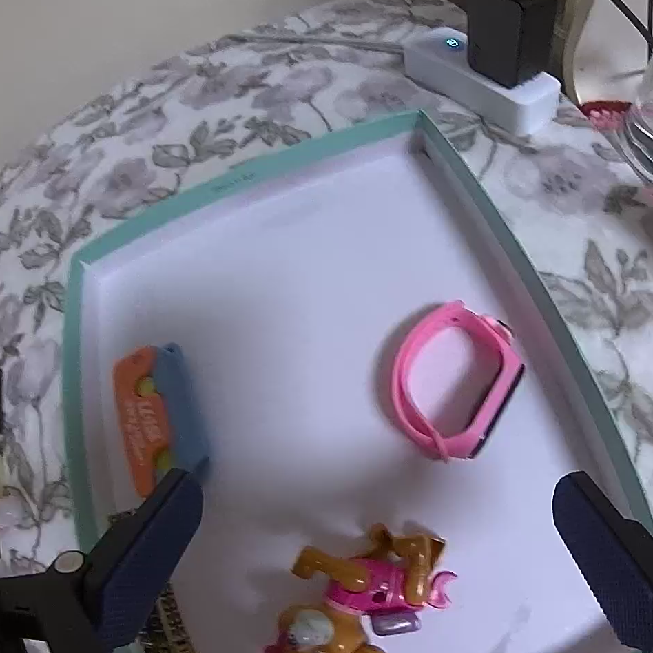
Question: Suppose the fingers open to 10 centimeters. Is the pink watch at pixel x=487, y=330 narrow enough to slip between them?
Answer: Yep

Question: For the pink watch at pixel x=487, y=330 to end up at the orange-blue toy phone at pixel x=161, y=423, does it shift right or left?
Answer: left

